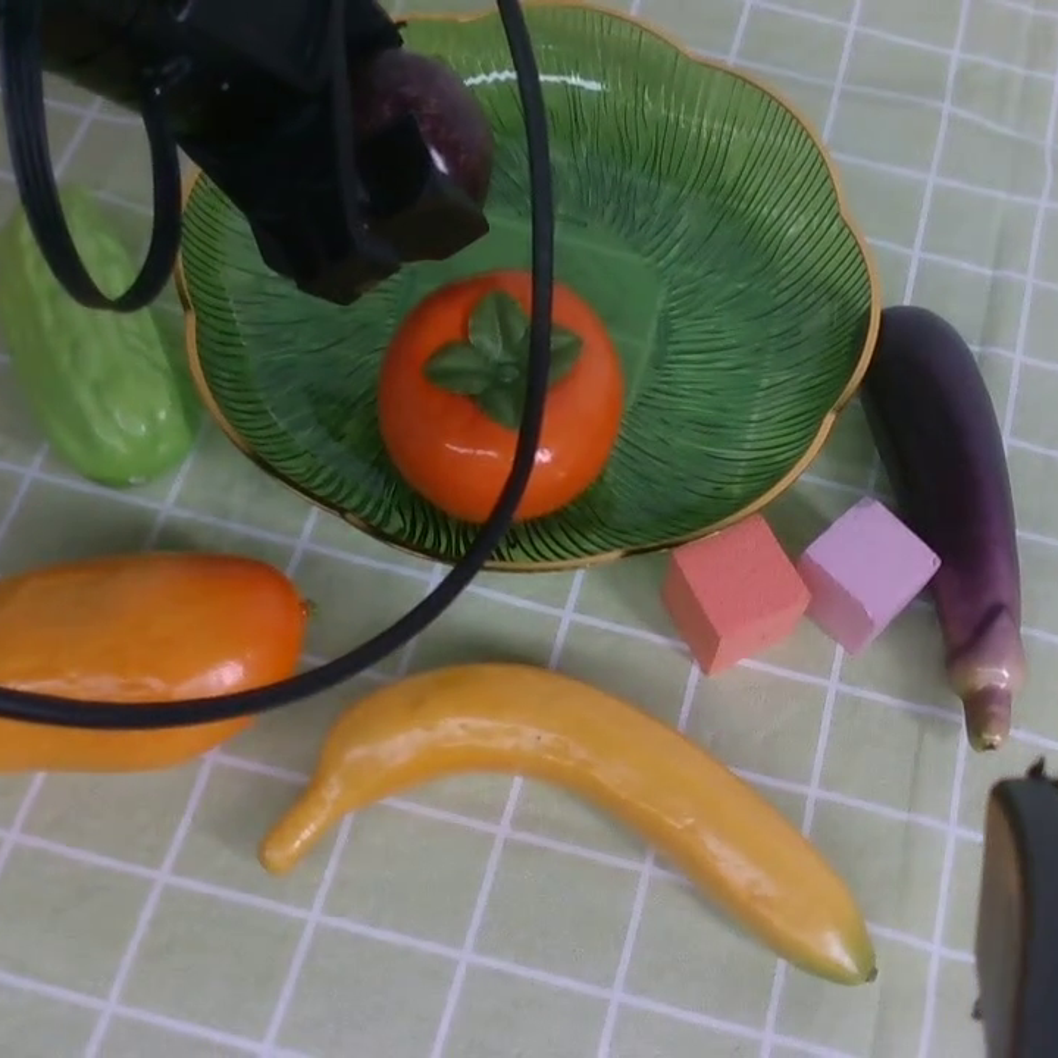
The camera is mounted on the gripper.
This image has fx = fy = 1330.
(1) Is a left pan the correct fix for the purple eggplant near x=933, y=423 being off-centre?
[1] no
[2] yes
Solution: [1] no
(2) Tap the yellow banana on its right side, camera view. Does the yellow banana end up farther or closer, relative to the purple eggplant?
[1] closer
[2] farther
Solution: [2] farther
